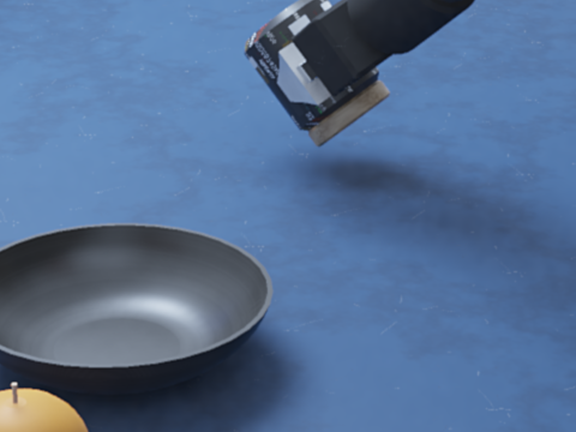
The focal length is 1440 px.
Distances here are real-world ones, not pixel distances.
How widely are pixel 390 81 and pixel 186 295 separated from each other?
0.491 metres

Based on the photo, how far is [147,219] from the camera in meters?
1.034

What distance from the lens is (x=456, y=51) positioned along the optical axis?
141.8 centimetres

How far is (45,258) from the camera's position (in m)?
0.901

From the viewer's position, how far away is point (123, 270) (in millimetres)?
913

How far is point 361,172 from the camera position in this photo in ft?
3.688

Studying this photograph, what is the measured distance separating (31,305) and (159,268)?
0.084 metres

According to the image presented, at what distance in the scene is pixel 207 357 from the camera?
0.776 meters

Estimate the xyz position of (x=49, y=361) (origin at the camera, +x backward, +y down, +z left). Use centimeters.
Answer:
(-75.8, 7.7, 12.5)

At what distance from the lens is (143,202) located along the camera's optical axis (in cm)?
106.1

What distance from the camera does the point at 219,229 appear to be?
1.020m

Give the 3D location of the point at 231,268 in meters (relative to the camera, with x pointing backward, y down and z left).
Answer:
(-0.890, 0.032, 0.035)

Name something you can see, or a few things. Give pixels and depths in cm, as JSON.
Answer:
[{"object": "bowl", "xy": [113, 306], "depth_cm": 89.9}]
